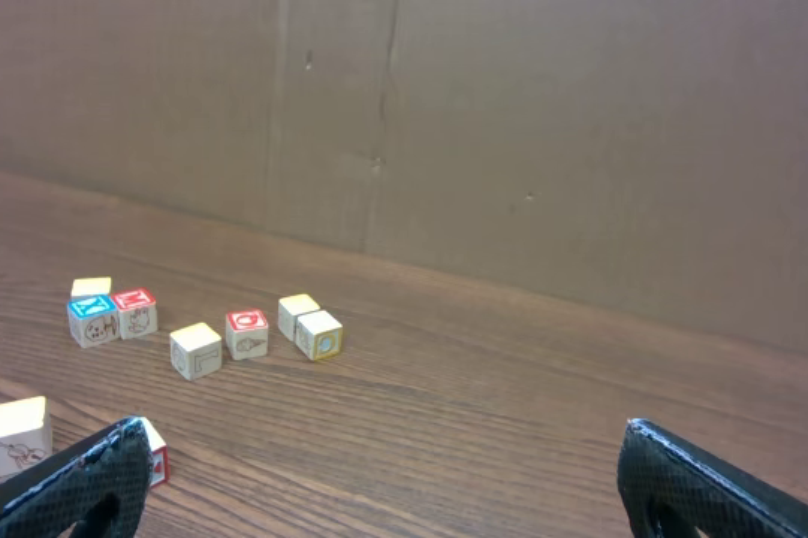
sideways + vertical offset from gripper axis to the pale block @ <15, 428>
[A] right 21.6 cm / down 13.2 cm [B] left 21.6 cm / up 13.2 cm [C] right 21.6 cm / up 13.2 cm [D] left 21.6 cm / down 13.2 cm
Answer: D
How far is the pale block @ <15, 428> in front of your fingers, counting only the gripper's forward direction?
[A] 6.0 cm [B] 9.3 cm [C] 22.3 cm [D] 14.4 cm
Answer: D
